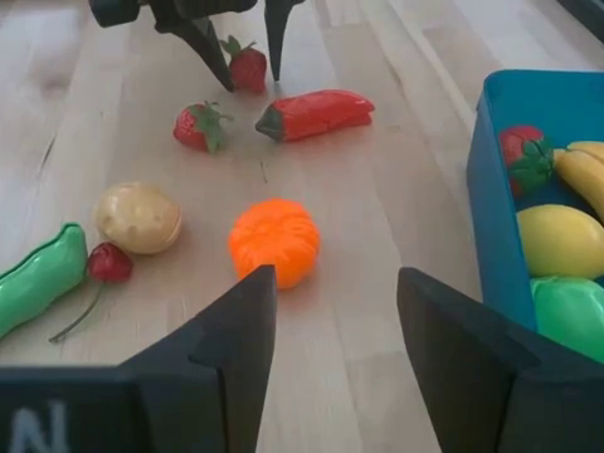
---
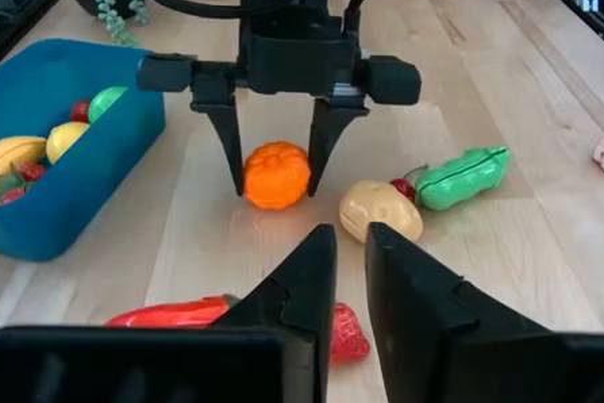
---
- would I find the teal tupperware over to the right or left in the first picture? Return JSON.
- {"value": "right"}
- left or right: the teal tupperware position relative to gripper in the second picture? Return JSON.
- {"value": "left"}
